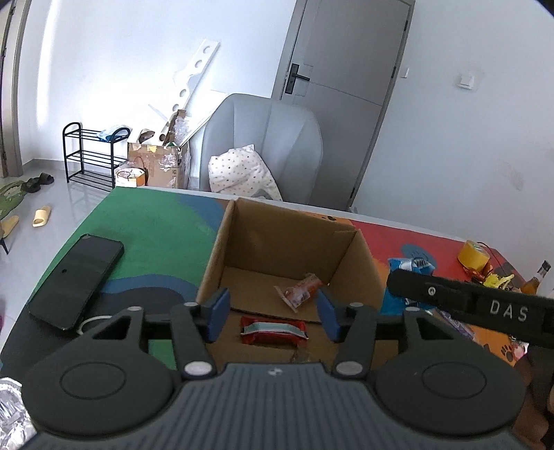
Which is more close to camera, pixel (91, 56) or pixel (451, 193)?
Of pixel (91, 56) and pixel (451, 193), nearest the camera position is pixel (451, 193).

I need to know which of pixel (88, 116) and pixel (482, 278) is farther from the camera.
Of pixel (88, 116) and pixel (482, 278), the one farther from the camera is pixel (88, 116).

Quick one: pixel (400, 117) or pixel (328, 161), which is farther out from the camera?
Between pixel (400, 117) and pixel (328, 161), the one that lies farther from the camera is pixel (328, 161).

How far off is pixel (482, 278) from pixel (451, 193)? Round it.
As the crow flies, pixel (451, 193) to pixel (482, 278) is 0.8 meters.

Based on this photo, what's the distance between pixel (88, 116) and pixel (400, 117)? Round it.
distance from pixel (88, 116) to pixel (400, 117) is roughly 2.4 meters

What is the depth value of pixel (415, 126)? Round it.
Relative to the camera, pixel (415, 126) sits at a depth of 1.4 meters.

Measure the straight-line distance from pixel (415, 126) to pixel (91, 56). Round it.
A straight line from pixel (415, 126) to pixel (91, 56) would be 2.5 meters long.

